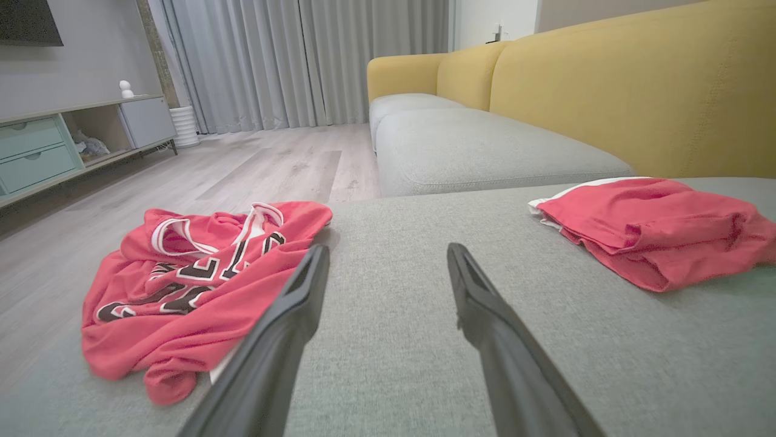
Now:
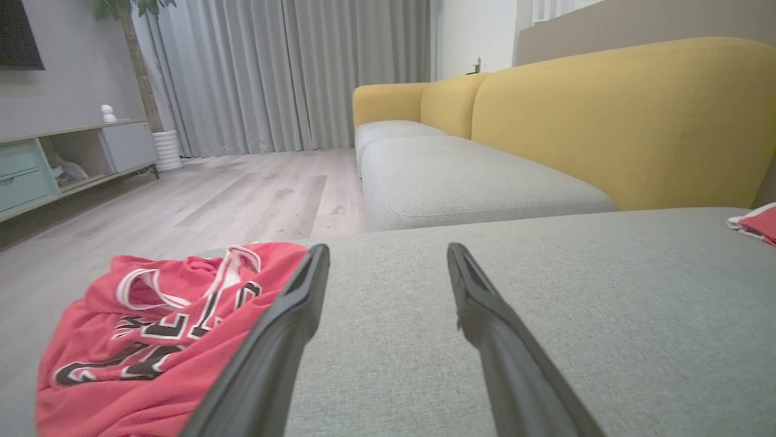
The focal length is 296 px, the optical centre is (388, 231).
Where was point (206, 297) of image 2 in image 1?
[235, 245]
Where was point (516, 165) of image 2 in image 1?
[535, 136]
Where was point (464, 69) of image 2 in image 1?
[483, 38]
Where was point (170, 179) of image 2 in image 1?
[188, 154]
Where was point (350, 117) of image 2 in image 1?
[365, 92]
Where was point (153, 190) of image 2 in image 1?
[172, 165]
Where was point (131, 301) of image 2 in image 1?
[165, 248]
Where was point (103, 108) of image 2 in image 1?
[121, 84]
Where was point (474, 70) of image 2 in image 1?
[494, 39]
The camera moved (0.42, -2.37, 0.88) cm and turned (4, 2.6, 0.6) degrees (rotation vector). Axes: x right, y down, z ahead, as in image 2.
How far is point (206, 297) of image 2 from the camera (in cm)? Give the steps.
Same point in image 1: (235, 245)
Lens distortion: small
With the camera's turn undone = (235, 245) rotated by (-4, -2.6, -0.6) degrees = (217, 268)
Shift in y = 268 − 297 = -29 px
Pixels from centre = 268 − 231 = 37 px
Depth = (focal length × move down − pixels from centre × move ahead) ÷ shift = (296 × (-2.37) − 37 × 0.88) ÷ (-29) = (-701.52 − 32.56) ÷ (-29) = -734.08 ÷ (-29) = 25.3 cm
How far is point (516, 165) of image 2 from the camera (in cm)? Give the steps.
Same point in image 1: (535, 136)
Lens distortion: small
With the camera's turn undone = (535, 136) rotated by (-4, -2.6, -0.6) degrees = (515, 159)
Shift in y = 159 − 165 = -6 px, too small to triangulate
Estimated depth ≈ 86.2 cm
